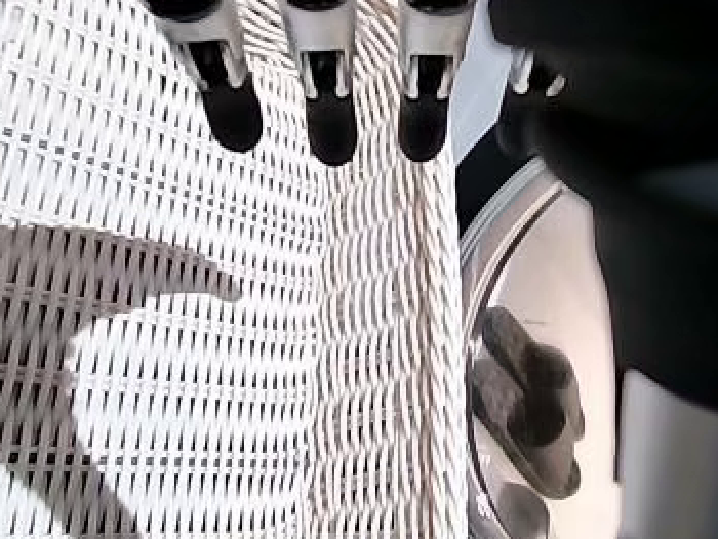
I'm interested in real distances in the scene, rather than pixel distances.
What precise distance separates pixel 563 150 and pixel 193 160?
23.9 centimetres

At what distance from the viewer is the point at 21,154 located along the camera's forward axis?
23.4 cm

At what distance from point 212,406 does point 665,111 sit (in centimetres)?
22.8

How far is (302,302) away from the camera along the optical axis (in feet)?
1.00

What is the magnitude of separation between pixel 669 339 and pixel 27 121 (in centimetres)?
24.0

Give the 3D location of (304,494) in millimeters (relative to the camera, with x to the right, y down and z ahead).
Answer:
(-24, 100, 276)

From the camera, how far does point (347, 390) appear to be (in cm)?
28.9

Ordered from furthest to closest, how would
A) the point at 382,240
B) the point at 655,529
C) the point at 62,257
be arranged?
the point at 382,240, the point at 62,257, the point at 655,529

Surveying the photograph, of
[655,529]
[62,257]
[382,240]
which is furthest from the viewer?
[382,240]

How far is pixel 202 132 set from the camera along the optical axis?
0.29 meters

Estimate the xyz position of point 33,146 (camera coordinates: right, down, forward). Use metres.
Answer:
(-0.119, -0.044, 0.238)

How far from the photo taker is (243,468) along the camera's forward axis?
0.26 meters

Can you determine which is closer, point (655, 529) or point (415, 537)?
point (655, 529)

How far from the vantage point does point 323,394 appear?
0.962 ft

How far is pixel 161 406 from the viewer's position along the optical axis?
0.24 metres

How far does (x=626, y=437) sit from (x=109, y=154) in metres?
0.23

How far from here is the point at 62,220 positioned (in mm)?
237

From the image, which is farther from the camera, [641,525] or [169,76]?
[169,76]

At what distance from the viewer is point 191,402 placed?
0.25 m

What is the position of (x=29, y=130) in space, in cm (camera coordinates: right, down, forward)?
(-12.0, -5.0, 23.8)

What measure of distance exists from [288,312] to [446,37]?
184 mm

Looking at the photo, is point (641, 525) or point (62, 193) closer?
point (641, 525)

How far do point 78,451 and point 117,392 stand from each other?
2.5cm
